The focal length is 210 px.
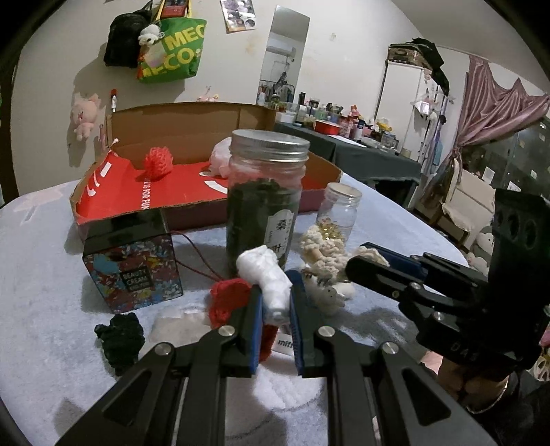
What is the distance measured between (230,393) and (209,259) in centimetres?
12.9

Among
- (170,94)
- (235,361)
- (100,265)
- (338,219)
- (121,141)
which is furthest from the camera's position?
(170,94)

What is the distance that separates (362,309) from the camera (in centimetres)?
18.1

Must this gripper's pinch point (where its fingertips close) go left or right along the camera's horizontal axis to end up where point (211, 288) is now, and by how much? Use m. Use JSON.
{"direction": "left", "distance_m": 0.051}

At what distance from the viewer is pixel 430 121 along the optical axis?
147.7 centimetres

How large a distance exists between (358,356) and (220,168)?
361 mm

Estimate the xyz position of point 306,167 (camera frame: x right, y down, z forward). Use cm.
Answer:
(5.5, -12.5, 35.7)

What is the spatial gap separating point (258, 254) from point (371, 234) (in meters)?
0.230

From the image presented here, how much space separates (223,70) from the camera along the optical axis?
939mm

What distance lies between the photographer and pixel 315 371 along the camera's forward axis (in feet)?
0.215

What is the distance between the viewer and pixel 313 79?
4.046 ft

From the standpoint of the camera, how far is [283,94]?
1263 millimetres

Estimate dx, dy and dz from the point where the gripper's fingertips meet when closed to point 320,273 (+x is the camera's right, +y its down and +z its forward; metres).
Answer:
(0.031, -0.010, 0.012)

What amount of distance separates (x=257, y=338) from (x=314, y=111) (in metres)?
1.435

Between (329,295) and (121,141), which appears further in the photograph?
(121,141)

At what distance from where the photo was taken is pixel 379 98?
1603 millimetres

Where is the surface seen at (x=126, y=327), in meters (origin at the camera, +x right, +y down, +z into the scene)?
(-0.096, 0.058, 0.102)

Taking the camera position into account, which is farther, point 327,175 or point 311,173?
point 311,173

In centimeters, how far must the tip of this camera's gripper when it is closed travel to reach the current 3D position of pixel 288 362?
5.5

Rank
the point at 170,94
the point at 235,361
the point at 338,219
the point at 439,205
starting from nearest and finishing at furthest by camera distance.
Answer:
the point at 235,361 < the point at 338,219 < the point at 170,94 < the point at 439,205

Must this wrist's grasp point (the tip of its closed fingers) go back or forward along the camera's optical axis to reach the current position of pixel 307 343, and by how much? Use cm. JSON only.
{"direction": "back", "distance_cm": 5.6}

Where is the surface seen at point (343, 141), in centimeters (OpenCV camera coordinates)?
(36.8, -52.4, 101.5)

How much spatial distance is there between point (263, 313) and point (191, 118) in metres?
0.417

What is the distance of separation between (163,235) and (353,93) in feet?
6.602

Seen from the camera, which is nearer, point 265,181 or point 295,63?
point 265,181

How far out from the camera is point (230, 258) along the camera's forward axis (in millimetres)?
182

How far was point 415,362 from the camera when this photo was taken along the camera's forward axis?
0.054 meters
